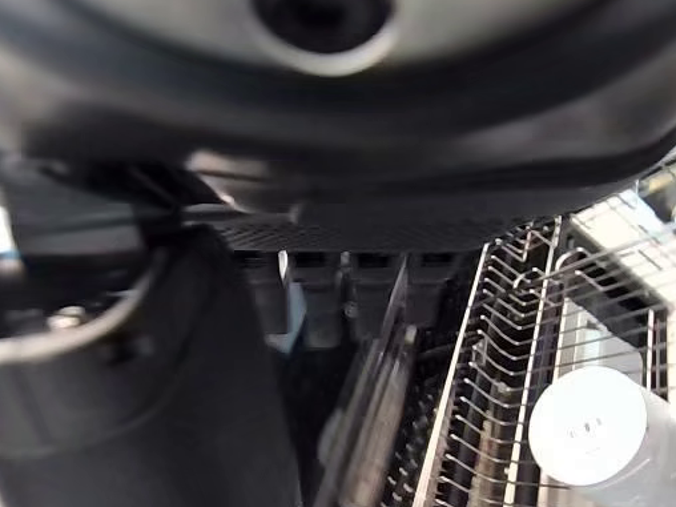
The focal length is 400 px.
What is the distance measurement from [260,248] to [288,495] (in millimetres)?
51

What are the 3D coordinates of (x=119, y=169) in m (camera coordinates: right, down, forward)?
(-0.030, -0.011, 0.058)

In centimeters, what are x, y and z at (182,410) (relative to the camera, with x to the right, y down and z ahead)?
(-2.3, 2.4, 6.0)

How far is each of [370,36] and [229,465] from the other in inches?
2.62

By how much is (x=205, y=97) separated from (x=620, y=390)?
267 mm

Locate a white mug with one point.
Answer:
(648, 465)

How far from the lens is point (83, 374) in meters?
0.053

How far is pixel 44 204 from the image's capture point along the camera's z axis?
0.187ft

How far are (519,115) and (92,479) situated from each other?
0.075 metres

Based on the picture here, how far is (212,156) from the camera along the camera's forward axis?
0.182 ft

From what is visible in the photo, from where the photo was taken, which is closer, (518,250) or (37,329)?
(37,329)

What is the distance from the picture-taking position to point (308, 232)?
0.257 ft

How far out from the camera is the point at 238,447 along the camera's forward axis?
0.223 ft

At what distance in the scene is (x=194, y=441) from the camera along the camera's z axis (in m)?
0.062

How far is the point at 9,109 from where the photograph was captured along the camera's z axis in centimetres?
5.0

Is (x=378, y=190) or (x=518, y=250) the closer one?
(x=378, y=190)

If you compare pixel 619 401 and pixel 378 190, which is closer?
pixel 378 190

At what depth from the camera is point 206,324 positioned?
6.5 cm
